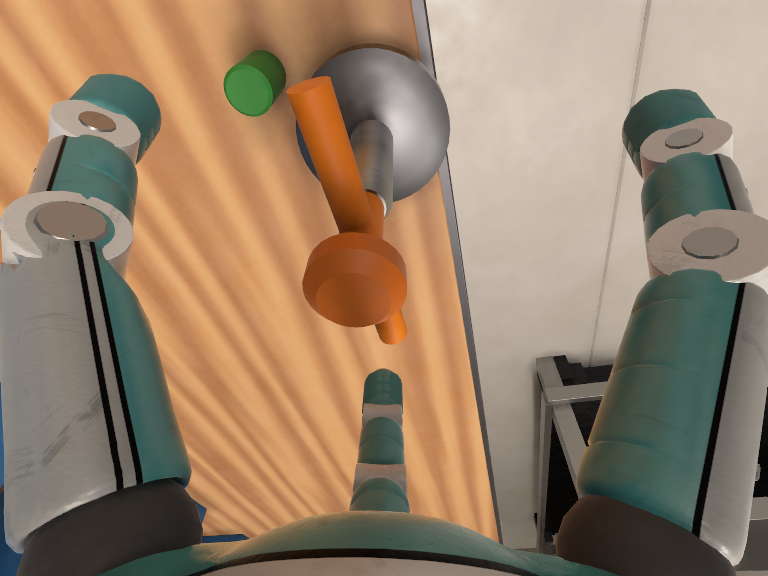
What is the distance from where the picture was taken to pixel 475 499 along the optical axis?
2.349 ft

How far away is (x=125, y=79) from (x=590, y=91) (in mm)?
1189

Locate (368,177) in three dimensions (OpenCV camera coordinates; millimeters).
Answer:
(-8, -54, 191)

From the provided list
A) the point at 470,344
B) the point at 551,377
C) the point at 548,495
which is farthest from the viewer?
the point at 548,495

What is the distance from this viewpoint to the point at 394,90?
24.1 centimetres

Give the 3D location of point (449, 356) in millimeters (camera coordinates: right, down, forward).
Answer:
(74, 77, 444)

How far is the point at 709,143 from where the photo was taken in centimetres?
8.1

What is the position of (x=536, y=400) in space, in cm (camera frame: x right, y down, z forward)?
(76.5, 56.4, 197.1)

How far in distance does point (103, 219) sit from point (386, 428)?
0.391ft

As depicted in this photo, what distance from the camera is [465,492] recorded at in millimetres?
696

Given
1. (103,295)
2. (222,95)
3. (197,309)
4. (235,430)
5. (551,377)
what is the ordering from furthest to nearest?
(551,377)
(235,430)
(197,309)
(222,95)
(103,295)

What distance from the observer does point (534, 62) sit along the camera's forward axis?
97.8 cm

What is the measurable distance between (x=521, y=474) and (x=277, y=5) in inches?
112.16

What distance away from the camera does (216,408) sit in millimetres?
528

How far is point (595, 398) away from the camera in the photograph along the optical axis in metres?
1.527

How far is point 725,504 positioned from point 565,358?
1.852 m

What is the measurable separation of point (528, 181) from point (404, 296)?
1.170 metres

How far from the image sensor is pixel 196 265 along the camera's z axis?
0.364 m

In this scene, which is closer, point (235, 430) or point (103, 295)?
point (103, 295)

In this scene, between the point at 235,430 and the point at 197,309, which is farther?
the point at 235,430

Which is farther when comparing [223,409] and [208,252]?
[223,409]

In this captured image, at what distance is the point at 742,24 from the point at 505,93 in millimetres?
540

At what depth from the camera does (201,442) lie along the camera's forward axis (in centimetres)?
59.4
